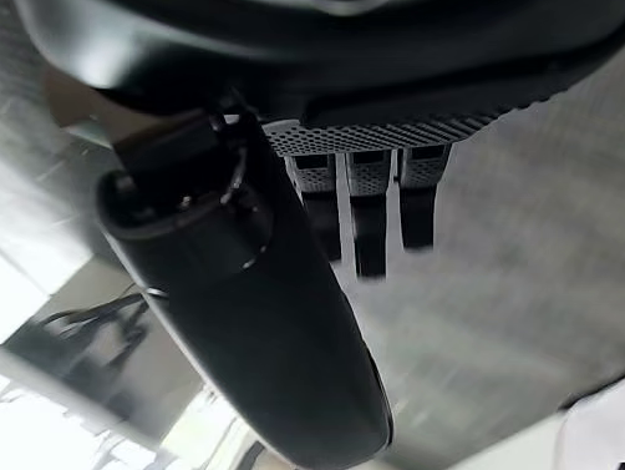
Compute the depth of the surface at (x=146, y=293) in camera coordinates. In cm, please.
Roughly 6.4 centimetres
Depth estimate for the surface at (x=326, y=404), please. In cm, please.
Roughly 8.1 centimetres
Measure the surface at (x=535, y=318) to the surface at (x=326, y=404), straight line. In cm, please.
Roughly 107.9 centimetres
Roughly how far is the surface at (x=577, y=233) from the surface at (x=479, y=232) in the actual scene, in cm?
Roughly 19.3 centimetres
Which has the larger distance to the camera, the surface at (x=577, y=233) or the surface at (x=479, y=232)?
The surface at (x=479, y=232)
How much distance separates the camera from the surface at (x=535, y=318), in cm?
Roughly 96.4 centimetres
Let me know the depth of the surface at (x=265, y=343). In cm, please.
Roughly 7.0 centimetres
